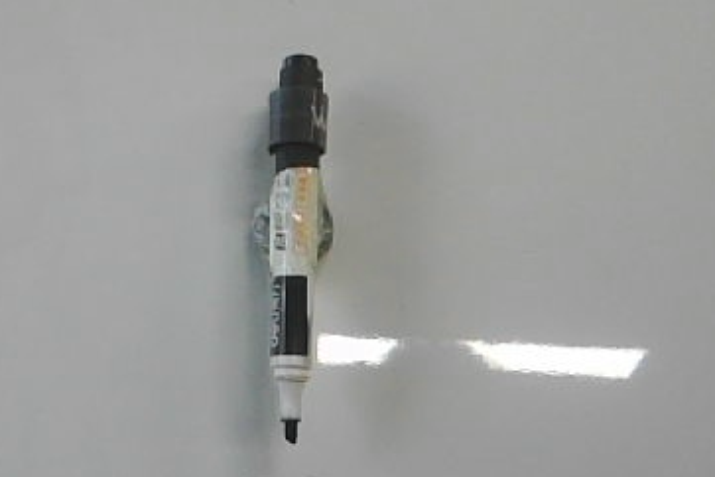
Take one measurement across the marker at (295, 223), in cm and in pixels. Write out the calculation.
True span ≈ 13.9 cm
Opposite edges: (292, 442), (299, 54)
Apparent span = √((299 - 292)² + (442 - 54)²) = 388 px
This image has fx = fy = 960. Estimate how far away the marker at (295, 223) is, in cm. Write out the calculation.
Depth = focal length × true span / apparent span = 960 × 13.9 / 388 = 34.4 cm
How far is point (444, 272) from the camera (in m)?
0.36
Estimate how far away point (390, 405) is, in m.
0.36
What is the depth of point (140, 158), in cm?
37.0
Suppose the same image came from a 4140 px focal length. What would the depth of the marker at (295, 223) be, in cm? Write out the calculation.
Depth = focal length × true span / apparent span = 4140 × 13.9 / 388 = 148.3 cm
